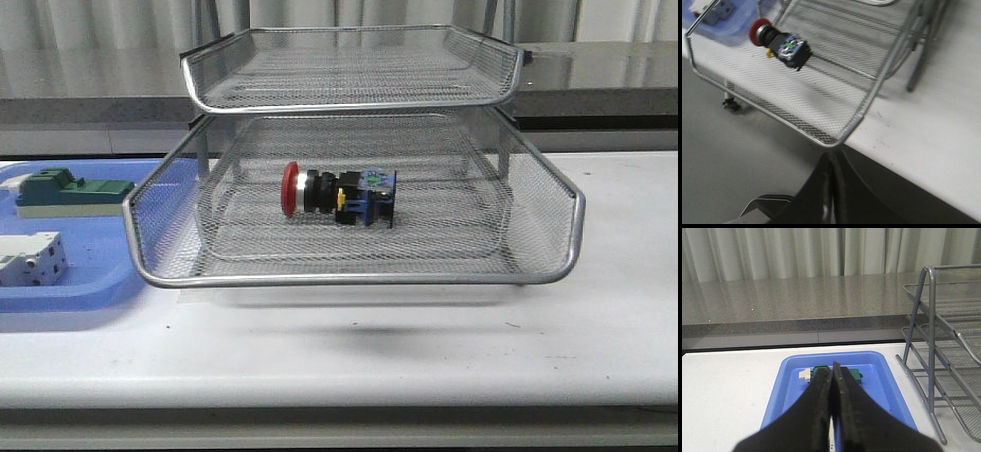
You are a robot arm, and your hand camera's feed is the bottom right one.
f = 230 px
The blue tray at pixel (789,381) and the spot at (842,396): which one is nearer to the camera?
The spot at (842,396).
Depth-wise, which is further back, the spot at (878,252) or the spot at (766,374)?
The spot at (878,252).
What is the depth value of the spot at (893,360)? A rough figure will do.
25 inches.
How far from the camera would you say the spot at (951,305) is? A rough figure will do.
21 inches.
